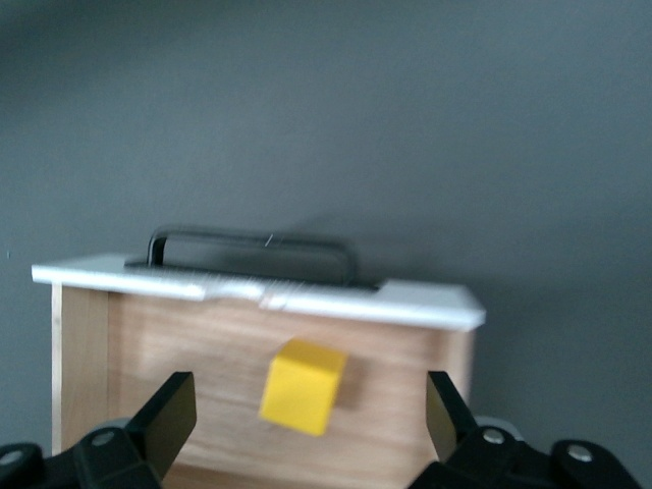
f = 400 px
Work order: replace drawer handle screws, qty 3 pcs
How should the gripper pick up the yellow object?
Close the fingers gently on two opposite sides and lift it clear of the drawer walls.
Can you tell how far the spot at pixel (445, 61) is from the camera (cm)?
37.8 centimeters.
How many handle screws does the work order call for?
It calls for 3 pcs.
Who is nearer to the camera, the spot at pixel (509, 296) or the light-wood drawer floor at (203, 346)?
The light-wood drawer floor at (203, 346).
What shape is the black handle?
It's a long, low arch with rounded corners.
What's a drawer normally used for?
storing things
Could you estimate how far the spot at pixel (237, 97) is from the camera (cm)?
41.0 centimeters.
